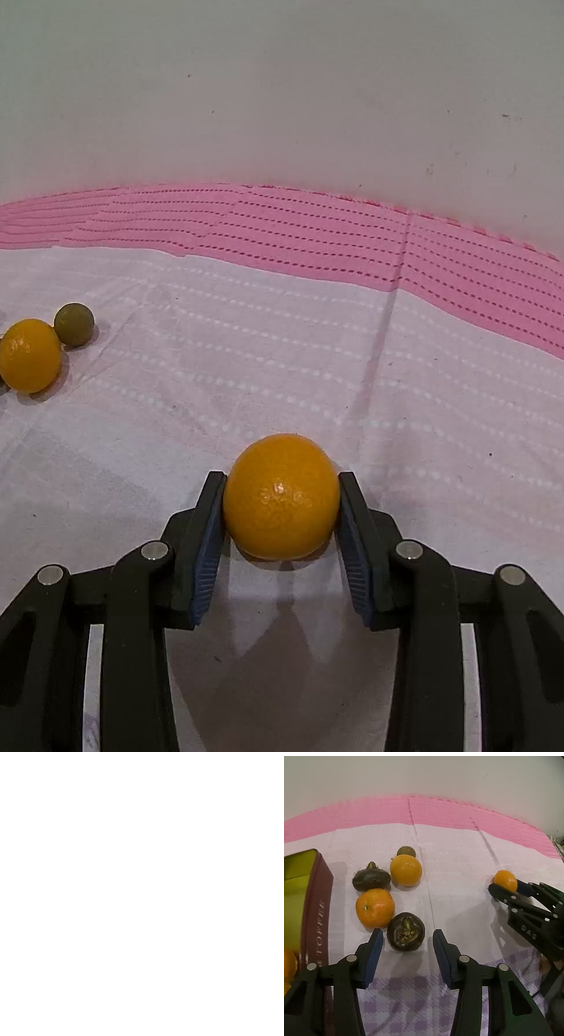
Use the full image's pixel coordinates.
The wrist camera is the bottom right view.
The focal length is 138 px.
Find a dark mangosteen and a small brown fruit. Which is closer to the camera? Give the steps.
Dark mangosteen: pixel (406, 932), depth ~ 12.8 cm
Small brown fruit: pixel (406, 851), depth ~ 17.9 cm
Compare the depths: 12.8 < 17.9
Closer to the camera: dark mangosteen
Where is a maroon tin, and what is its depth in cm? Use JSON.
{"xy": [317, 906], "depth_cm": 12.3}
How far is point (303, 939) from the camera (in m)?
0.088
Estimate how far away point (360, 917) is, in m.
0.129
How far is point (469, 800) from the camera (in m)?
0.308
